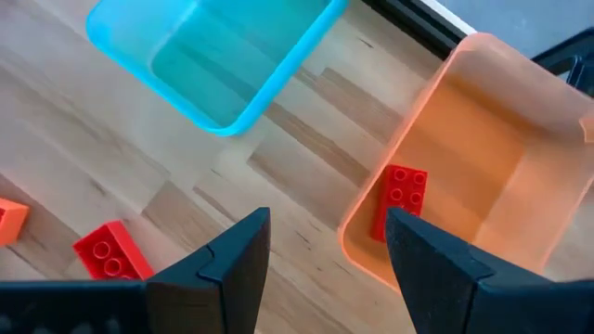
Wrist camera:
Find the depth of the spot at pixel 561,147.
About 9.6 inches

From the camera, how far is the spot at pixel 68,72?
About 10.5 inches

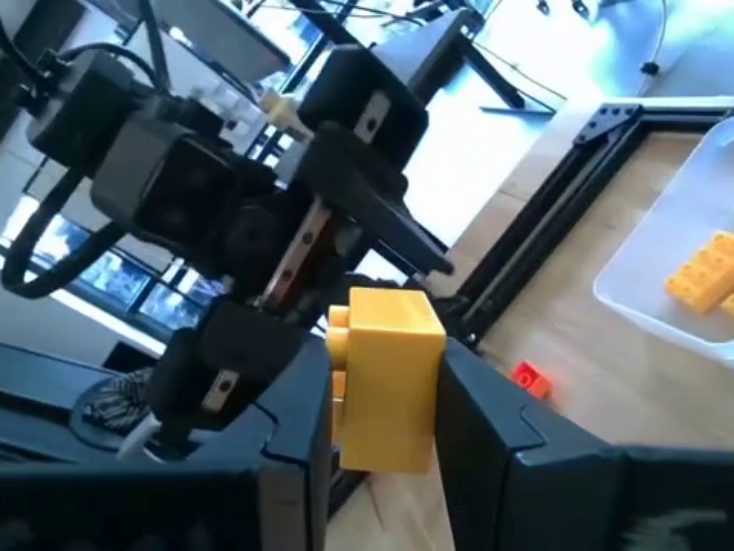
Find the depth of the spot at pixel 61,394.
About 100.7 inches

From the camera, how far is the spot at pixel 519,285?
About 23.8 inches

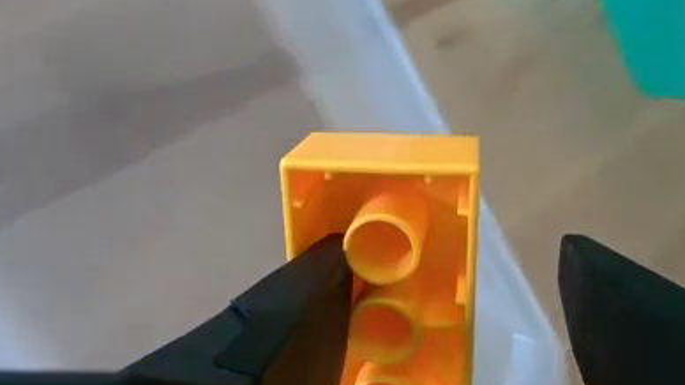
Find the depth of the spot at pixel 316,90.
About 7.7 inches

From the camera, how far is the spot at pixel 288,221?
About 3.9 inches

